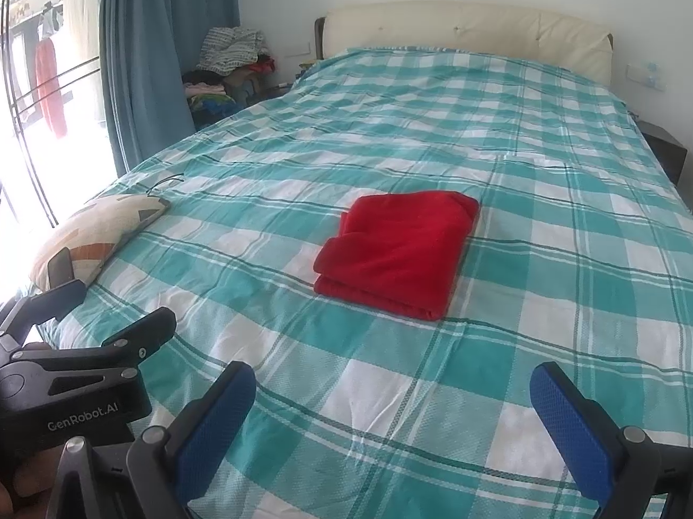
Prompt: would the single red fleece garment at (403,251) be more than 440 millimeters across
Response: no

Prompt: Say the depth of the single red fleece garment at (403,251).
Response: about 0.433 meters

